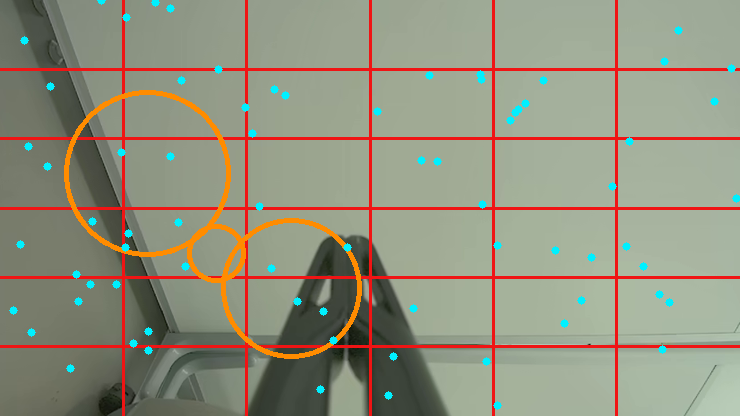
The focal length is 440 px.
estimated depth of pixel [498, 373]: 0.962 m
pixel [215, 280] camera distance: 0.821 m
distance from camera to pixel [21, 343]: 0.571 m
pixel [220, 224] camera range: 0.752 m
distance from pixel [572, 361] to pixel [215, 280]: 0.747 m
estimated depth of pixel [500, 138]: 0.656 m
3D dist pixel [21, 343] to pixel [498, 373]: 0.886 m
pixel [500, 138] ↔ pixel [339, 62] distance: 0.255 m
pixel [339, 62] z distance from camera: 0.605 m
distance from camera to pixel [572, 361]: 0.928 m
